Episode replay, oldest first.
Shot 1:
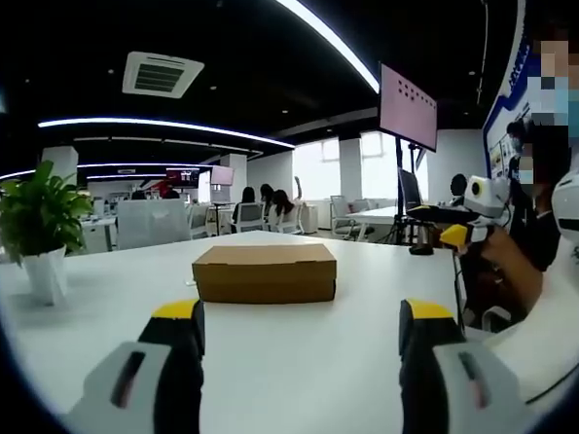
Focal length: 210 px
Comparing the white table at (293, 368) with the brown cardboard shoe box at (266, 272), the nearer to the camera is the white table.
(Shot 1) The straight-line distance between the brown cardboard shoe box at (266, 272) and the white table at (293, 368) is 0.20 m.
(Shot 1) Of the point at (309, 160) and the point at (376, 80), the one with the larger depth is the point at (309, 160).
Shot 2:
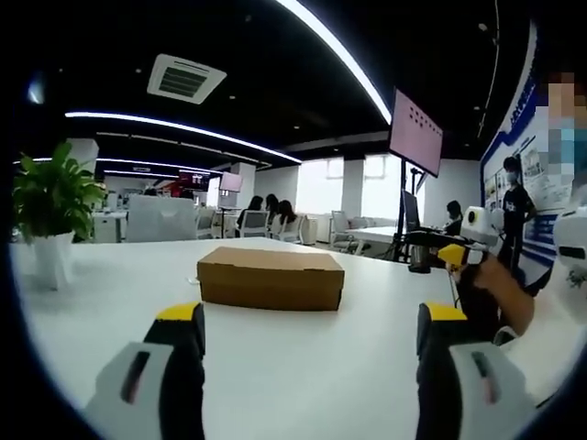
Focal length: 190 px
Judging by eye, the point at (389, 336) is 0.27 m from the camera.
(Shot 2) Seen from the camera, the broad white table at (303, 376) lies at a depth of 0.19 m.
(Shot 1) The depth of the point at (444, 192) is 3.62 m.
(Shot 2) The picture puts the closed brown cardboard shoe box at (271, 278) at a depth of 0.35 m.
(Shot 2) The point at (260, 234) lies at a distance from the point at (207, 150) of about 3.54 m.
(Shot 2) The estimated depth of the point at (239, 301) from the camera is 0.35 m.
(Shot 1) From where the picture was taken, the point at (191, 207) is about 2.46 m away.
